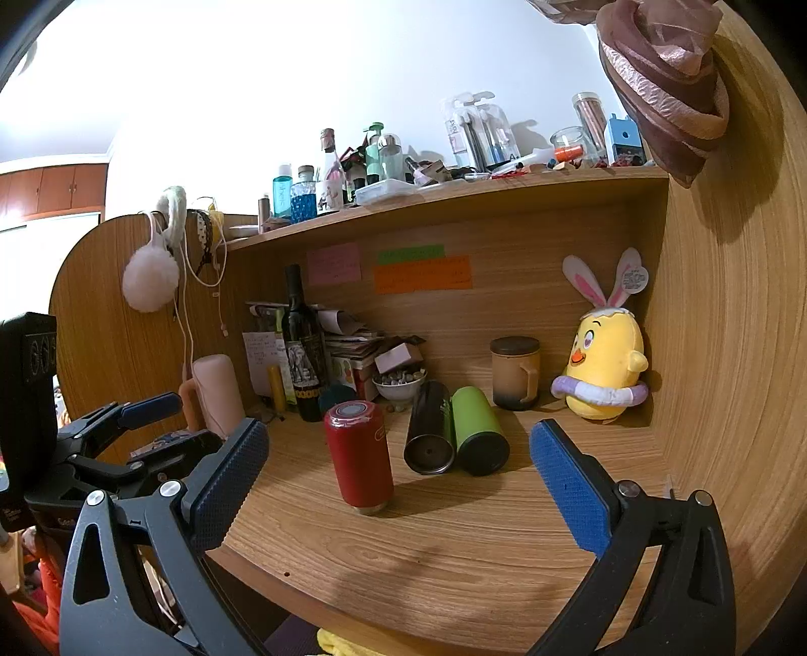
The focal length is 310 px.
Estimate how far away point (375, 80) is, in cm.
54.9
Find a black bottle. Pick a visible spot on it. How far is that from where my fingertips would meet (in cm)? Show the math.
Where the fingertips would meet: pixel (399, 420), depth ≈ 12.9 cm
Black bottle: pixel (301, 326), depth ≈ 53.2 cm
Forward = object depth - fingertip depth = 53.2 - 12.9 = 40.3 cm
Right of the fingertips ≈ -17.0 cm
Down from the fingertips ≈ -5.1 cm
Total distance = √(forward² + right² + down²) = √(40.3² + (-17.0)² + (-5.1)²) = 44.0 cm
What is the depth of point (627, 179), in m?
0.25
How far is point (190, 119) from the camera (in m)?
0.82
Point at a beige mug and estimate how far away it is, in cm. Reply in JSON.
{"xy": [517, 356], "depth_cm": 47.9}
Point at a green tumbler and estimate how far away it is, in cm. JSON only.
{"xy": [483, 449], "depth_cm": 34.5}
